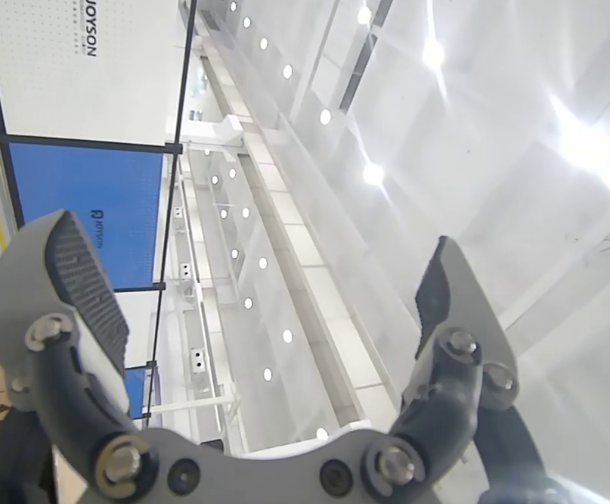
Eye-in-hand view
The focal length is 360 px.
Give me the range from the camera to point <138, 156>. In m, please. About 2.216m from the camera.
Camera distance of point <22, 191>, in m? Around 2.119m.
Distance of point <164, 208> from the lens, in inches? Somewhere near 101.8in.
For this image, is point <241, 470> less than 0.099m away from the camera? Yes.
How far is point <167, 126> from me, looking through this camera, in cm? 215.0cm, roughly.
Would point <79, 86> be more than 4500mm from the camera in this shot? No.
